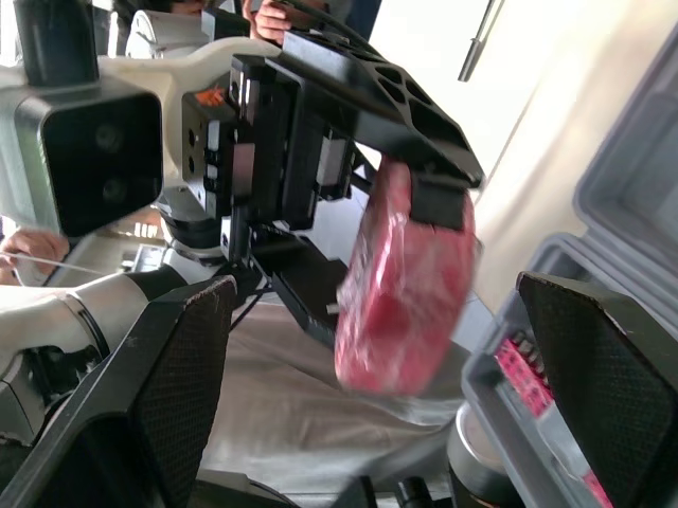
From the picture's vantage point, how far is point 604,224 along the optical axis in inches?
7.66

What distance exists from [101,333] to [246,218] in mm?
185

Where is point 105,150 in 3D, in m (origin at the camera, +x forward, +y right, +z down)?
(0.114, -0.066, -0.029)

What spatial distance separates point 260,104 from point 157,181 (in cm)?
4.3

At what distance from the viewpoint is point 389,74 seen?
0.11 metres

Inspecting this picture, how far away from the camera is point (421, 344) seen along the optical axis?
9.0 cm

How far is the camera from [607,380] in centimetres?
6.9

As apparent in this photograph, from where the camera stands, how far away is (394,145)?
0.301 ft

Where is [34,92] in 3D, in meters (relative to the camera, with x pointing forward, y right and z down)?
(0.106, -0.079, -0.041)

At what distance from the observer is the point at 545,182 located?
0.25 m

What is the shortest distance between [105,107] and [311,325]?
8.5 cm

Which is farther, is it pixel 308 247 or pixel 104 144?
pixel 308 247

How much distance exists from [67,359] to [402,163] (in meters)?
0.26

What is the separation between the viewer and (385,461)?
642 mm

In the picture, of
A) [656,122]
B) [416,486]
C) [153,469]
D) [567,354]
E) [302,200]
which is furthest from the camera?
[416,486]

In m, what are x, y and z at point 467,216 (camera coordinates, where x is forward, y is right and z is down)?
(0.089, 0.027, -0.008)

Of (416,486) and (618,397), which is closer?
(618,397)

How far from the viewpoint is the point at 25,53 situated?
0.11 meters

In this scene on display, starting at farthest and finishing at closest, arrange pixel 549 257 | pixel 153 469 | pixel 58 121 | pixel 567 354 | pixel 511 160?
1. pixel 511 160
2. pixel 549 257
3. pixel 58 121
4. pixel 567 354
5. pixel 153 469

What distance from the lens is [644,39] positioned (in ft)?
0.67

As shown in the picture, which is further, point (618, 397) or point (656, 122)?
point (656, 122)

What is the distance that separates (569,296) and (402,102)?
5.7cm

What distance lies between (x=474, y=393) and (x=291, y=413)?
0.49 metres
